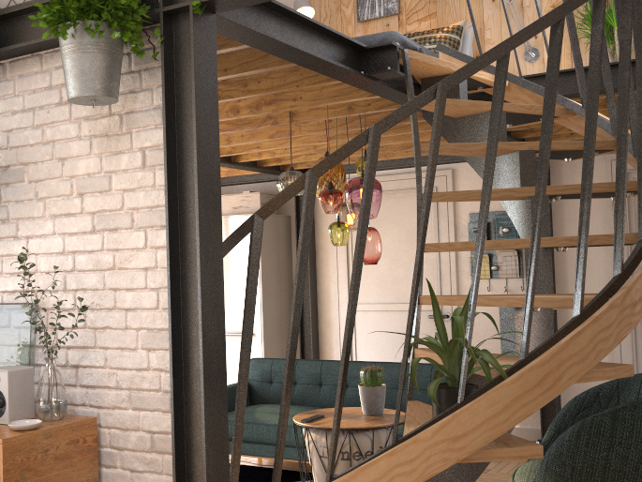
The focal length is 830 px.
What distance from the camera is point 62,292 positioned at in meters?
3.10

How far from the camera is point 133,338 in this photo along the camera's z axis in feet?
9.59

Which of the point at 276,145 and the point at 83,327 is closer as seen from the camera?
the point at 83,327

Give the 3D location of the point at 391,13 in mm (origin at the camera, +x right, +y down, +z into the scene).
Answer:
(634, -2062, 7574)

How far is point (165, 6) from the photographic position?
9.10 feet

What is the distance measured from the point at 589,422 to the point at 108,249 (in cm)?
209

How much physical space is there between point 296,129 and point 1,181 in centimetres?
271

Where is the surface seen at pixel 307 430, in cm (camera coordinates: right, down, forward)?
(-7, 106, 463)

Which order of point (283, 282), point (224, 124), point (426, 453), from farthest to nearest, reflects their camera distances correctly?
point (283, 282) → point (224, 124) → point (426, 453)

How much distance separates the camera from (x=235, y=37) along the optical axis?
310cm

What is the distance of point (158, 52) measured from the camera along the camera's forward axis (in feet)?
9.29

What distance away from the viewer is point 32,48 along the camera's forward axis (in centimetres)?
312

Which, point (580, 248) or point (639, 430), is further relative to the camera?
point (639, 430)

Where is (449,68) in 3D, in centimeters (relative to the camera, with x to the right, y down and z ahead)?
(64, -85, 417)

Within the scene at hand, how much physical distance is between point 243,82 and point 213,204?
1711 millimetres

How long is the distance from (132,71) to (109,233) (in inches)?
23.3

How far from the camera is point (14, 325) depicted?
3.19m

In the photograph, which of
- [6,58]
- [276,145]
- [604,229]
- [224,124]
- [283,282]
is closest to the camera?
[6,58]

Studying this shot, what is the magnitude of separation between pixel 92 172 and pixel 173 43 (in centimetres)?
59

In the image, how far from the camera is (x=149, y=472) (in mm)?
2882

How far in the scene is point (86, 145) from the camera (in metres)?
3.04

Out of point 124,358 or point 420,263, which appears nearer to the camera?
point 420,263

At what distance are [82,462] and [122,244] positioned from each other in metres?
0.78
